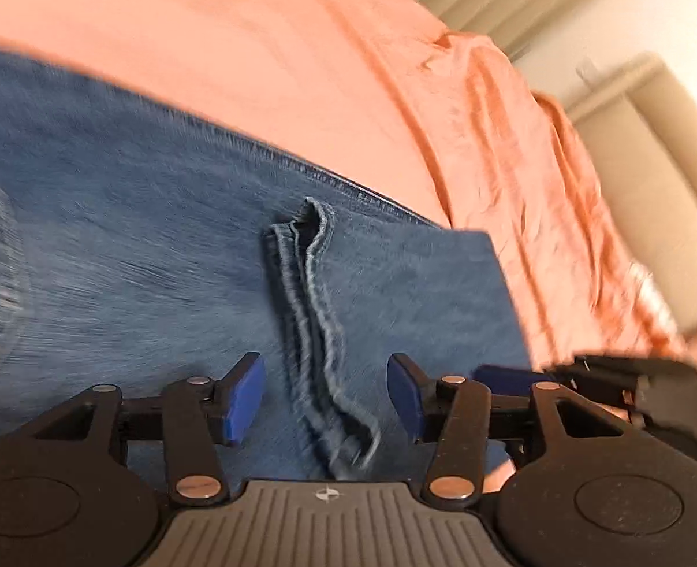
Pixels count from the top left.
How far into the scene is point column 103, row 338, counting from the camera in centimeters?
Answer: About 14.1 centimetres
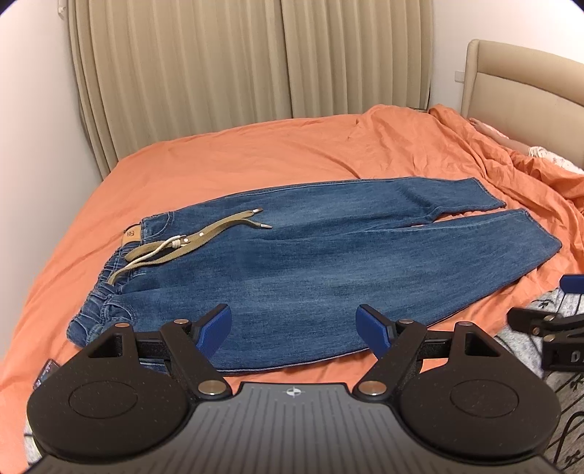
How far into the scene is point column 361, row 151, counting from the camera in centimeters?
Answer: About 77.4 centimetres
